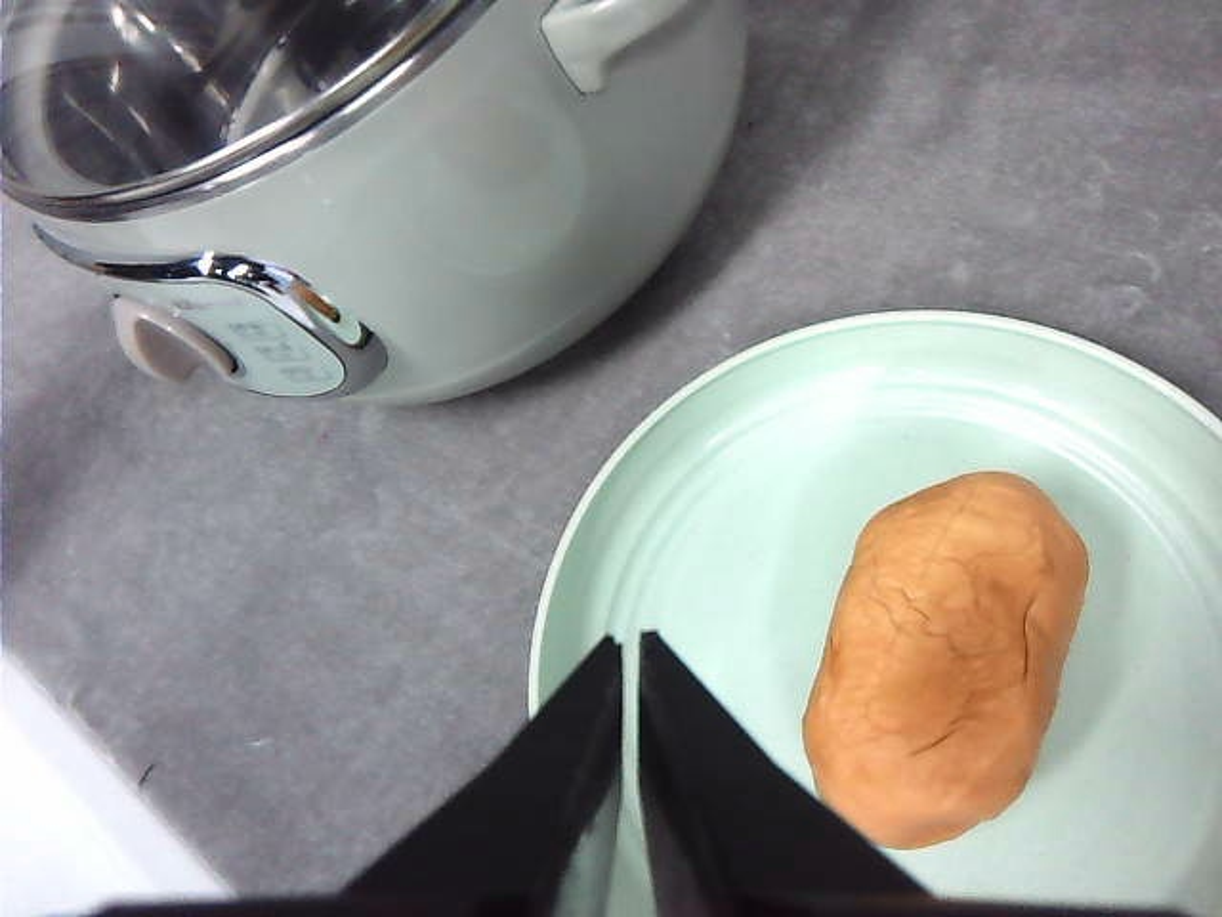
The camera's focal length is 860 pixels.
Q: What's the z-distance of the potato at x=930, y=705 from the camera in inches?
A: 7.1
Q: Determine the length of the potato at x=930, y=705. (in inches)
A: 3.4
